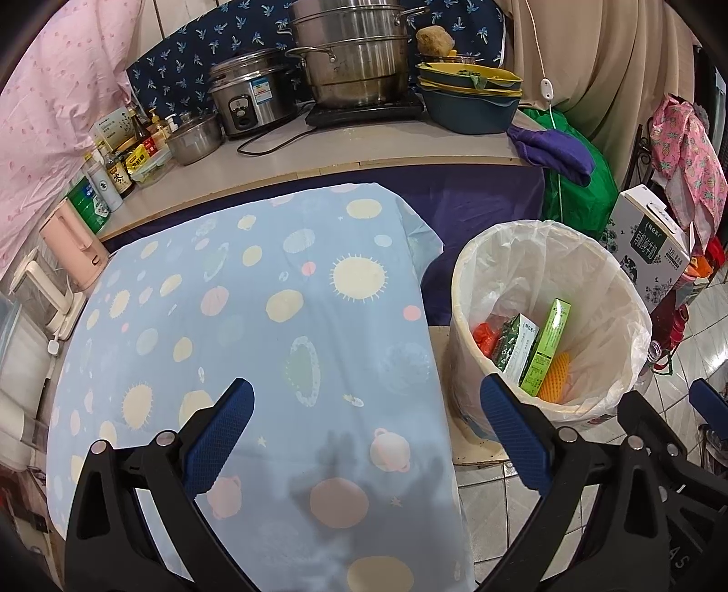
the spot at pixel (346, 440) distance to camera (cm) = 21.8
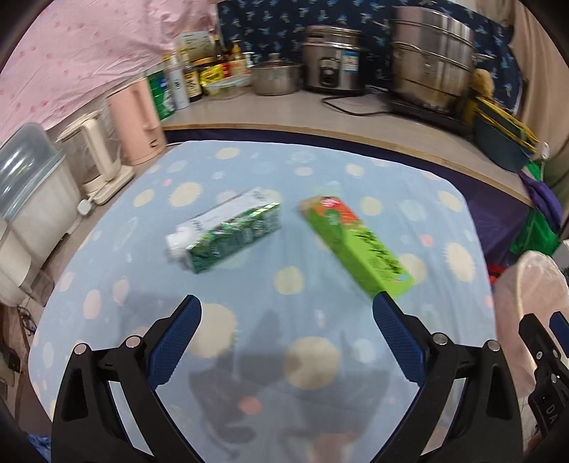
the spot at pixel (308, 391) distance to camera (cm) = 15.5
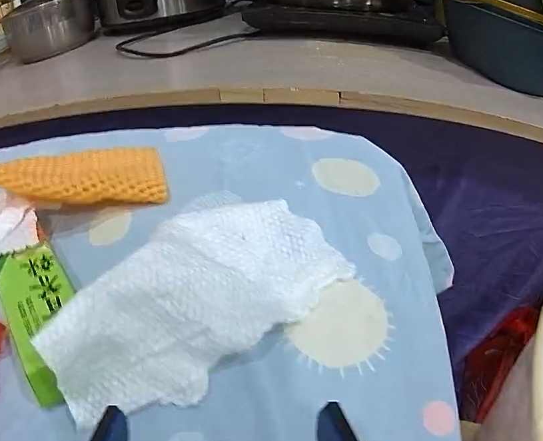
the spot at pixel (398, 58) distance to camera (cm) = 47.9
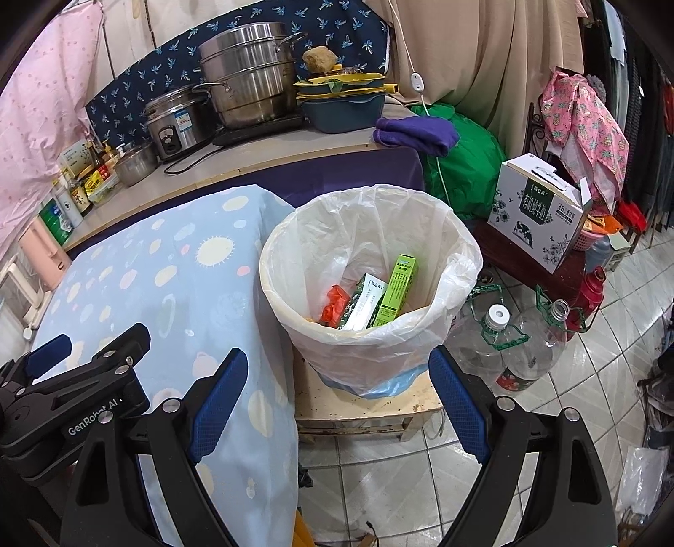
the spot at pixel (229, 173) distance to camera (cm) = 50.1
